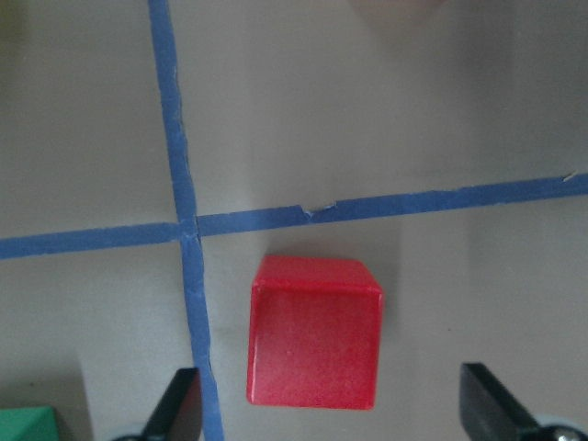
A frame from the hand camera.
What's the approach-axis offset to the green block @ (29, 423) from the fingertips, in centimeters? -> roughly 3.3 centimeters
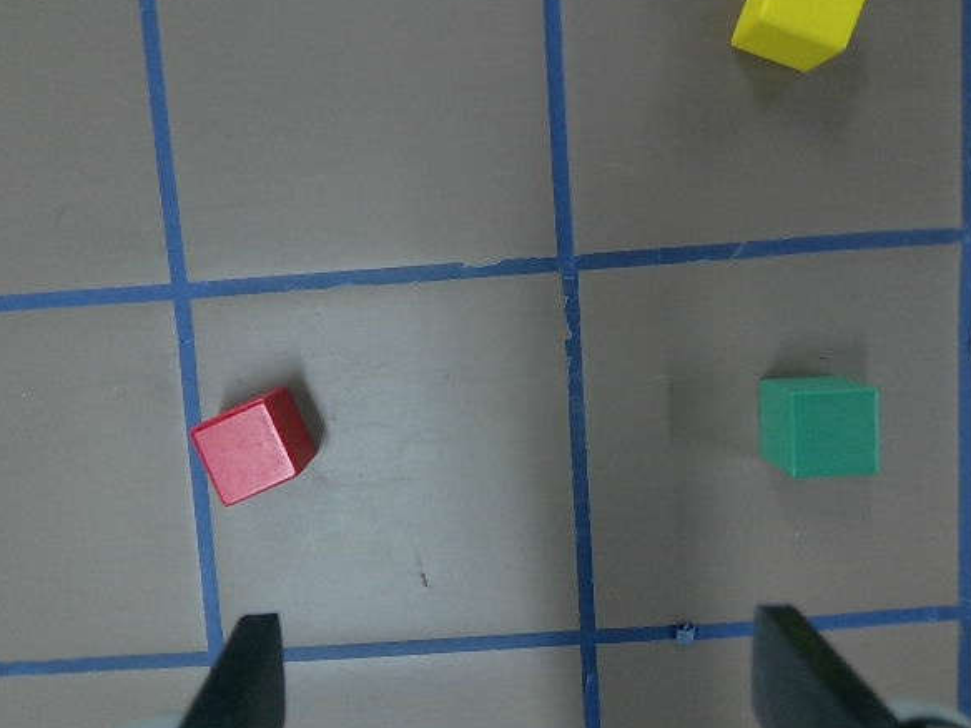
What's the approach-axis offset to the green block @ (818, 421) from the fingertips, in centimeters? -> roughly 26.9 centimeters
